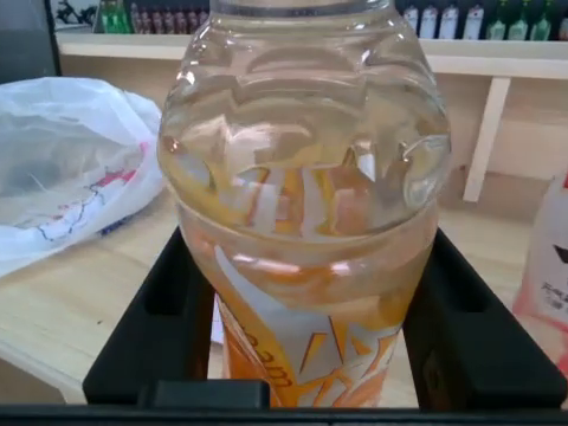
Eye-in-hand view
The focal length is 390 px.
From the camera's viewpoint, the farther of pixel (38,82) and pixel (553,271) is pixel (38,82).
The distance from the camera to pixel (36,95) is 52.7 cm.
The distance between the lens and pixel (83,53) is 66.6 cm.
Seen from the camera, pixel (490,72) lies at a depth of 43.2 cm.
From the look of it, pixel (108,129) is 57.9 cm from the camera.
